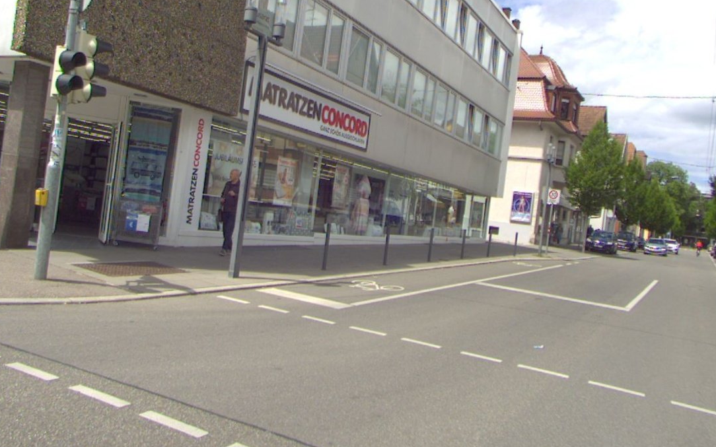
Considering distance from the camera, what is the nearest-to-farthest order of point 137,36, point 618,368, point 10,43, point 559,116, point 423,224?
point 618,368
point 10,43
point 137,36
point 423,224
point 559,116

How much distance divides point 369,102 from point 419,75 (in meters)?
4.15

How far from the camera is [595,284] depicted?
19.2 metres

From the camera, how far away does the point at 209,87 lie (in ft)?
41.0

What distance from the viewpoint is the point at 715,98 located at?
30.9 metres

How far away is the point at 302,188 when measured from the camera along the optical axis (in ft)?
59.0

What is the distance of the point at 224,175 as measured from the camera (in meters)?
14.4

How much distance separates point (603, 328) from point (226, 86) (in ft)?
26.8

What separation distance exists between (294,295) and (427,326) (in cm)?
224

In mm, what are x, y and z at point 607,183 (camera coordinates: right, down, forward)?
(14608, -2319, 39562)

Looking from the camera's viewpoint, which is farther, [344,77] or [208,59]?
[344,77]

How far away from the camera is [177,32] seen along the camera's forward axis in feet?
38.0

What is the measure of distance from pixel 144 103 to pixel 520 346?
8.47 meters

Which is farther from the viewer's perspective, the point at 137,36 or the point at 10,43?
the point at 137,36

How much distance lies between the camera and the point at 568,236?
51.5 m

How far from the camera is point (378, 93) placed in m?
19.8

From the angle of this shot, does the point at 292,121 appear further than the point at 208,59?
Yes

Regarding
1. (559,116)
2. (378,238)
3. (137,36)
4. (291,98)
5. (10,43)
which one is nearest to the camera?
(10,43)

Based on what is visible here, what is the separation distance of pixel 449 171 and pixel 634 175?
43250mm

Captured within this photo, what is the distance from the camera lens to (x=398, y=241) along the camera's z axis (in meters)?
23.1

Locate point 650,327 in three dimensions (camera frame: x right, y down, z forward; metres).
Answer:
(5.08, 1.73, 11.83)

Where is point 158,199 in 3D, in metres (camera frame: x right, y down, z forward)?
(-4.06, -0.46, 12.95)

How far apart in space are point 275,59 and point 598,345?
30.1 feet
